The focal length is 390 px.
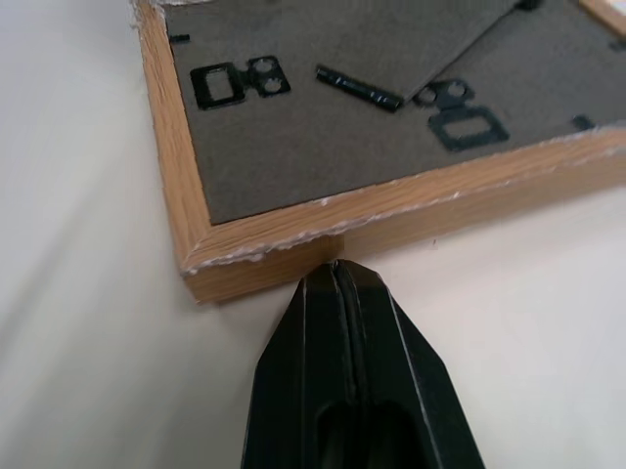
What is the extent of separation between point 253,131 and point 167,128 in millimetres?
23

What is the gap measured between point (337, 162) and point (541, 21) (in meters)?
0.105

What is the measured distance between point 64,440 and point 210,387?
3.3 cm

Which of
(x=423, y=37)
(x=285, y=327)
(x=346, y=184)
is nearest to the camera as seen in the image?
(x=285, y=327)

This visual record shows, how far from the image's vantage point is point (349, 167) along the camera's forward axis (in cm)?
9.8

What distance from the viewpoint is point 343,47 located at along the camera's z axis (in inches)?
5.05

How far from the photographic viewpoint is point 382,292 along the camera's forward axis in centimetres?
7.4

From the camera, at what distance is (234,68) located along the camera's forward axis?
12.2cm

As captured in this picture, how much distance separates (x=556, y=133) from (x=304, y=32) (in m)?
0.087

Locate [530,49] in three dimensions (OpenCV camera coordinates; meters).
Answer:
(0.076, -0.063, 0.130)

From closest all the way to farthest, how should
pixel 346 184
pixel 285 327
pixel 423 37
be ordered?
pixel 285 327
pixel 346 184
pixel 423 37

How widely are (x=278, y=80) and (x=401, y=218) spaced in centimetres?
6.1

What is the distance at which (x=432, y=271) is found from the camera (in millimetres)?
109

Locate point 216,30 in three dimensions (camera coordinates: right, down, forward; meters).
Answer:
(-0.032, -0.071, 0.134)

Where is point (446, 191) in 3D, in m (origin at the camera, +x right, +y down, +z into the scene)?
(0.033, -0.010, 0.092)

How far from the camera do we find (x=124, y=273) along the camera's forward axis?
105 mm

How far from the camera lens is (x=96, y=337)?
96 mm

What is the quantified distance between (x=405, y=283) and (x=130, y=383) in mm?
74

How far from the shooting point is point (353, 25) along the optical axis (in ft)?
0.450

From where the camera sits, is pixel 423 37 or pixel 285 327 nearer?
pixel 285 327

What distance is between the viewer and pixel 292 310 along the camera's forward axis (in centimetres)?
7.1

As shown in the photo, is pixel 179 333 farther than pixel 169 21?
No
